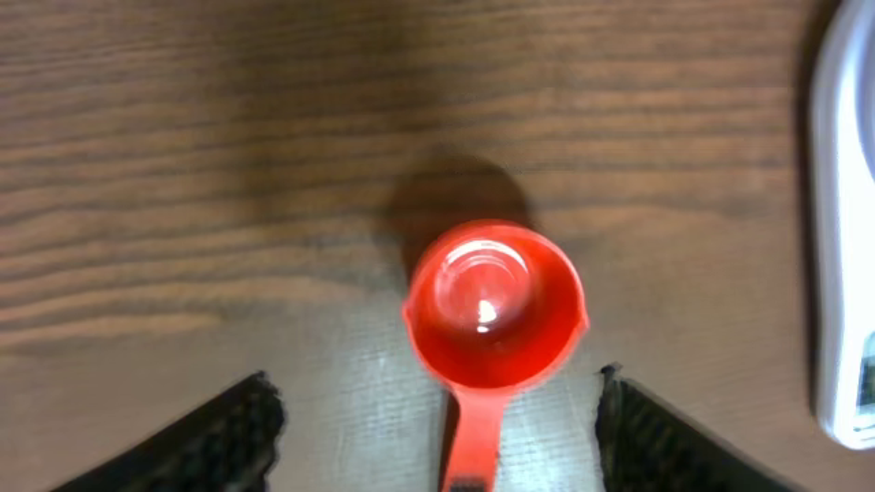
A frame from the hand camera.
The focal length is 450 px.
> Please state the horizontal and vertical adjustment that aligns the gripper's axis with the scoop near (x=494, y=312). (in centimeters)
2.3cm right and 3.4cm down
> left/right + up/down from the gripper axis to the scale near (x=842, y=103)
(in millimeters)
159mm right and 47mm up
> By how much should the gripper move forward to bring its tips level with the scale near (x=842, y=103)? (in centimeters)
around 11.0cm
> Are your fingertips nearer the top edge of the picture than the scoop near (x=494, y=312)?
no
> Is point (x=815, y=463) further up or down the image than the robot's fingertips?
down
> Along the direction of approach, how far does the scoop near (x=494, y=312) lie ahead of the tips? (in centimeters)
around 8.3cm
